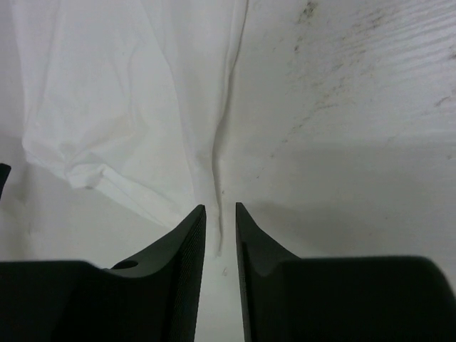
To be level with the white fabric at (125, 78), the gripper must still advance 12.4 cm.
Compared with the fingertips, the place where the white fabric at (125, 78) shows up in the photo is higher.
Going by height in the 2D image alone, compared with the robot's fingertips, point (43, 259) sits lower.
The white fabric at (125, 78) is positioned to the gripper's left.
